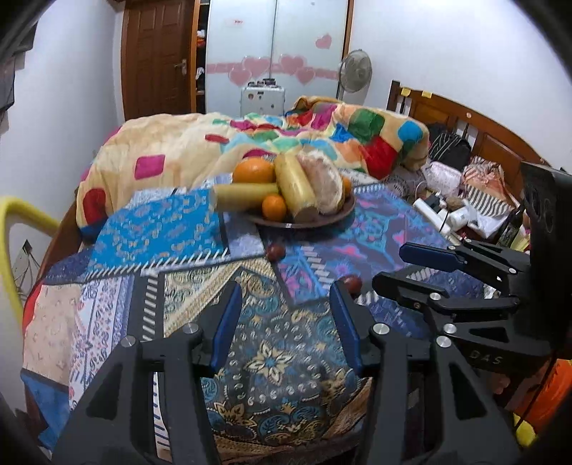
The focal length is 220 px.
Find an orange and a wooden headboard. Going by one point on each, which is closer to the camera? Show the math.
Orange: at (275, 210), depth ≈ 25.6 cm
Wooden headboard: at (453, 115), depth ≈ 95.1 cm
Depths: 25.6 < 95.1
Closer to the camera: orange
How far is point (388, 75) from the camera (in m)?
1.374
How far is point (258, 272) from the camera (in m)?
0.226
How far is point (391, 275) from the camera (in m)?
0.134
